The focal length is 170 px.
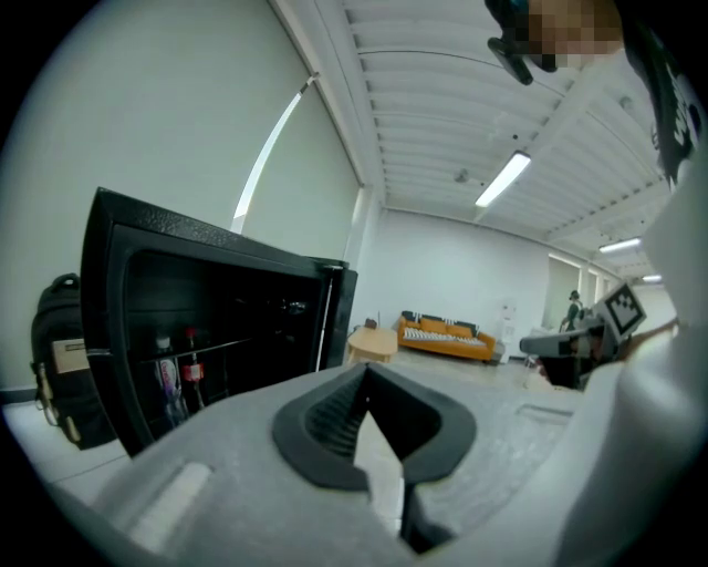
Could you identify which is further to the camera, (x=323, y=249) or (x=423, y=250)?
(x=423, y=250)

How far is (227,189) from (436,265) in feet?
10.92

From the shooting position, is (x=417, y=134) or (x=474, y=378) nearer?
(x=417, y=134)

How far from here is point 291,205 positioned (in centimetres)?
115.4

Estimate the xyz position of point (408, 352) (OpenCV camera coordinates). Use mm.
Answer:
(831, 1205, 2671)

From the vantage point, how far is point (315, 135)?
114.4cm

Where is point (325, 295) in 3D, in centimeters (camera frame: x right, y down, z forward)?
(-7.8, 2.9, 37.3)

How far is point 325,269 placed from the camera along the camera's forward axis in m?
0.36

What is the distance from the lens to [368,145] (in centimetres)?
170.8

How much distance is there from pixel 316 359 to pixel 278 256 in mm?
266

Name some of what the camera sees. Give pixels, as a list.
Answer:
- soda bottle (191, 372)
- paler bottle (166, 379)
- black backpack (62, 360)

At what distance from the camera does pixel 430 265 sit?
317.6 centimetres

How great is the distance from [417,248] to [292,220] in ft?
8.67

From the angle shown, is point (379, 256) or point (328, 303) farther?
point (379, 256)

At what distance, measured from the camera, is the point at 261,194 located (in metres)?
0.87

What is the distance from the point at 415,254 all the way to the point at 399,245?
14.22 inches

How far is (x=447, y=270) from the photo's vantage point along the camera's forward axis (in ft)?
10.18

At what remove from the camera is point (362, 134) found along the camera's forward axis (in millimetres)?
1527
